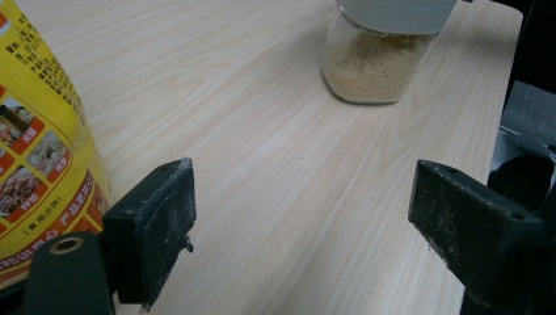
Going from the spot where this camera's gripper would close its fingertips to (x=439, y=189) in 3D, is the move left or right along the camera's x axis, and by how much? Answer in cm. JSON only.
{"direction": "right", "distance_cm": 3.8}

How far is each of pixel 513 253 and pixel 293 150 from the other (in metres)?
0.156

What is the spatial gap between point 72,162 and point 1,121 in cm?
2.8

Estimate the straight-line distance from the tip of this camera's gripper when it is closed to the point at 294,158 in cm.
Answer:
9.3

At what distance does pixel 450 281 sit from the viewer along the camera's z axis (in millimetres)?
161

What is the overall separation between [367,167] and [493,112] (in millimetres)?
159

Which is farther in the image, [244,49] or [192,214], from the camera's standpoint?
[244,49]

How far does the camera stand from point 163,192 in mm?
76

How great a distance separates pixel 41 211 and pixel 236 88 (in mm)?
175

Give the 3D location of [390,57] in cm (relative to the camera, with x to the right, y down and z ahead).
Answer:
(8.4, -7.5, 21.2)

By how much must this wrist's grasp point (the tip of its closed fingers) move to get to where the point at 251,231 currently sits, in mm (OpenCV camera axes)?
(-26, 36, 54)

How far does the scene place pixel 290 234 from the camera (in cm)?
16.9

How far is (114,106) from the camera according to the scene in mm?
220

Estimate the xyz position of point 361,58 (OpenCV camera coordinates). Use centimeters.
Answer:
(6.4, -7.7, 22.0)

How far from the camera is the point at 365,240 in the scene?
0.171 metres

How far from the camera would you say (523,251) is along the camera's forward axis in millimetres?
62

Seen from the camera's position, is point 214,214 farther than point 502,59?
No

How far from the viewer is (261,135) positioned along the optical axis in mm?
216

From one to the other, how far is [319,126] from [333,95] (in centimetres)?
4.4

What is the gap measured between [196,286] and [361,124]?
171 millimetres

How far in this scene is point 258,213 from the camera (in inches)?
6.92

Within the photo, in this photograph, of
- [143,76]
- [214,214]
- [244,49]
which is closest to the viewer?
[214,214]

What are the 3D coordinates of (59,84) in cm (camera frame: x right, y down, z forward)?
(-8.8, -2.9, 11.3)

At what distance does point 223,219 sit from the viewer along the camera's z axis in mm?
171

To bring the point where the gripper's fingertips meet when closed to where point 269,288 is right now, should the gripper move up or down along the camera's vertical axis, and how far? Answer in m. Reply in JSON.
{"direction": "down", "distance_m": 0.061}

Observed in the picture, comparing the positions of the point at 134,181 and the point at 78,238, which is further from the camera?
the point at 134,181

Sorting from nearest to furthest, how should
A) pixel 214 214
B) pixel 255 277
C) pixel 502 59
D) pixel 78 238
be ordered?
pixel 78 238 → pixel 255 277 → pixel 214 214 → pixel 502 59
